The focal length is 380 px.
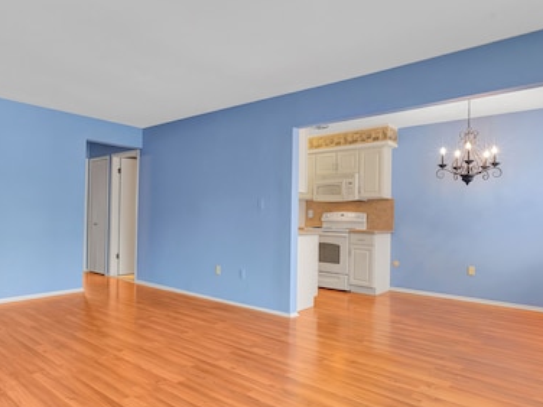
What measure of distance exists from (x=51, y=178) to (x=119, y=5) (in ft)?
10.8

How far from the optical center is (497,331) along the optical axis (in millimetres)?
4046

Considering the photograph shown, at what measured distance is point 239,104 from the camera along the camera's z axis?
5000 millimetres

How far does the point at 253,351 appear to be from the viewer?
125 inches

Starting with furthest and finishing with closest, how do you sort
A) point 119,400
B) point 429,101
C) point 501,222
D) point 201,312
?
point 501,222 → point 201,312 → point 429,101 → point 119,400

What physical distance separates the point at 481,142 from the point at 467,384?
399 cm

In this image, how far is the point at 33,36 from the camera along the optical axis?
3008 mm

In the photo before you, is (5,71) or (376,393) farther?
(5,71)

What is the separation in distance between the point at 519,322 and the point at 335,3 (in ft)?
13.2

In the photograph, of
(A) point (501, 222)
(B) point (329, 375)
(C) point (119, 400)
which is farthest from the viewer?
(A) point (501, 222)

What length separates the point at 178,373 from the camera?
8.66 feet

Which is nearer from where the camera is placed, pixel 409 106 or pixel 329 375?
pixel 329 375

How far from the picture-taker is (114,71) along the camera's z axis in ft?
12.4

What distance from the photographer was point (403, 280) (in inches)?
243

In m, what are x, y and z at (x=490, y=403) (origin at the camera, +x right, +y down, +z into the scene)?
(1.36, 1.26, 2.39)

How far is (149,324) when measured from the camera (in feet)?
12.6

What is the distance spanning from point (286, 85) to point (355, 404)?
3.21 meters

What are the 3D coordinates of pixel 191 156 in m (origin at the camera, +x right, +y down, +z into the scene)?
(-1.20, -0.67, 5.54)

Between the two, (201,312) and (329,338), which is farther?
(201,312)

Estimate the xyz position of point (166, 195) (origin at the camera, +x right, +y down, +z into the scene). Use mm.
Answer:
(-1654, -109, 5842)

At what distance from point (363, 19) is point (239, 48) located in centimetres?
103

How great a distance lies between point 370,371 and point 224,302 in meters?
2.54

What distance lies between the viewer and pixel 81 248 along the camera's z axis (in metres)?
5.31
